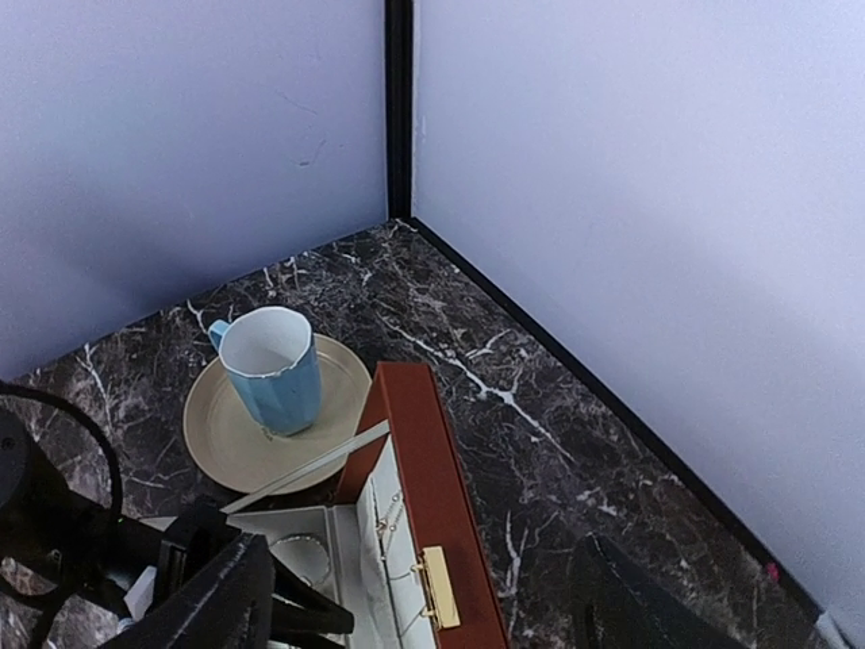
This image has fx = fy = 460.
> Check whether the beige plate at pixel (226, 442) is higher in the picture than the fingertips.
Yep.
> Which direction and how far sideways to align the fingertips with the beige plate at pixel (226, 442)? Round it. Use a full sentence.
Compared with the fingertips, the beige plate at pixel (226, 442) sits off to the side by 20cm to the left.
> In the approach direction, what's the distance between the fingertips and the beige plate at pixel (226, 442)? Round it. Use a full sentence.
Along the gripper's pointing direction, the beige plate at pixel (226, 442) lies ahead of the fingertips by 28cm.
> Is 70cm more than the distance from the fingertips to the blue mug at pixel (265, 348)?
Yep
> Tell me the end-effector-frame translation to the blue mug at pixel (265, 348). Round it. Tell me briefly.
Shift 15cm to the left, 12cm down and 31cm forward.
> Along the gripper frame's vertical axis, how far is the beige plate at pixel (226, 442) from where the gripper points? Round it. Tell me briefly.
Go 21cm down.
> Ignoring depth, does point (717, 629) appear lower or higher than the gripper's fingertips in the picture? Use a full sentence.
In the picture, point (717, 629) appears lower than the gripper's fingertips.
